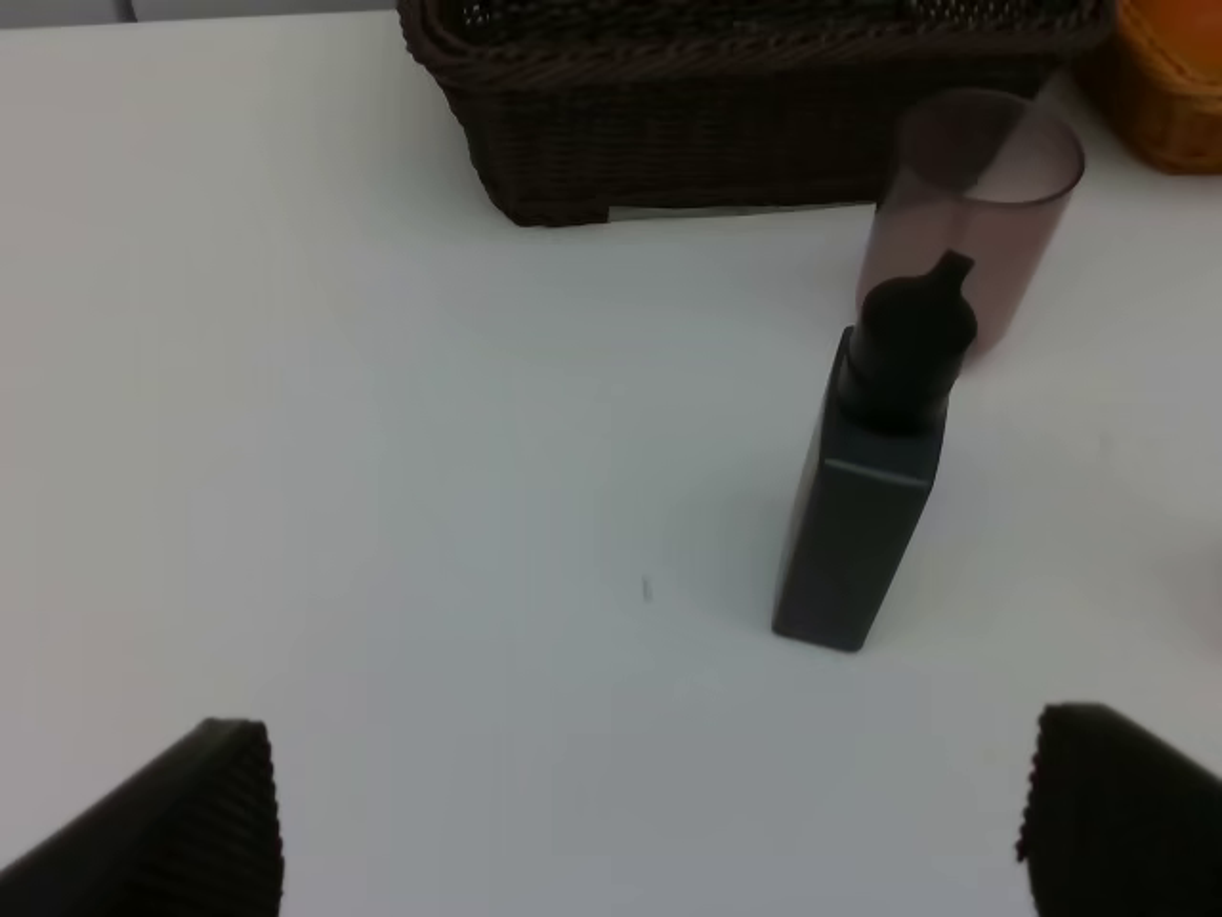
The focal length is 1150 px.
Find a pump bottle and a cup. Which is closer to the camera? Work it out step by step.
Pump bottle: pixel (869, 497), depth ≈ 33.4 cm
Cup: pixel (965, 213), depth ≈ 42.4 cm
Comparison: 33.4 < 42.4
Answer: pump bottle
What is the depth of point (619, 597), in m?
0.421
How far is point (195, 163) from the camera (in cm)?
54.9
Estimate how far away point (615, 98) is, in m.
0.466
